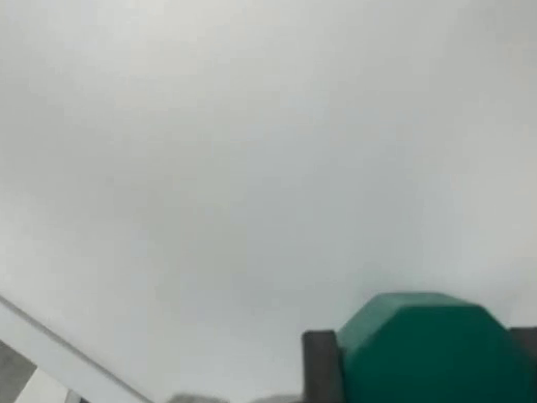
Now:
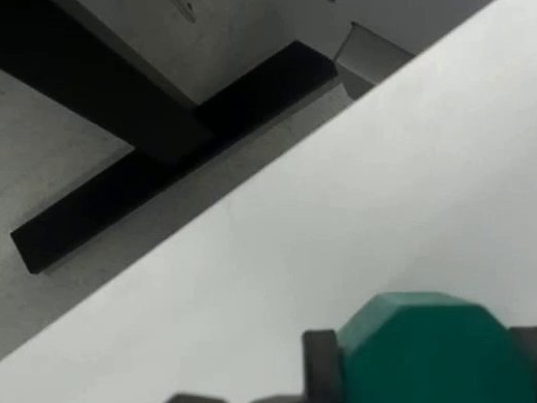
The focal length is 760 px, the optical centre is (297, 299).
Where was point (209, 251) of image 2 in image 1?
out of view
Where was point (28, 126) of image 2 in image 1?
out of view
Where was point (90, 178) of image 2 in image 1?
out of view
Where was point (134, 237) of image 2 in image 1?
out of view
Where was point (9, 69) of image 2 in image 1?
out of view
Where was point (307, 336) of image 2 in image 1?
on the gripper
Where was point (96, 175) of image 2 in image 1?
out of view
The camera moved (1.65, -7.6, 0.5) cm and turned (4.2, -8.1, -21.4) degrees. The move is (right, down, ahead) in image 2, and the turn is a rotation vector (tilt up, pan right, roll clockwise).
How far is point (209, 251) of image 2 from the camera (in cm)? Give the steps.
Same point in image 1: out of view, so can't triangulate
Depth ≈ 20.8 cm
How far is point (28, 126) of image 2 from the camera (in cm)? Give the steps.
Same point in image 1: out of view, so can't triangulate
Depth ≈ 113.5 cm
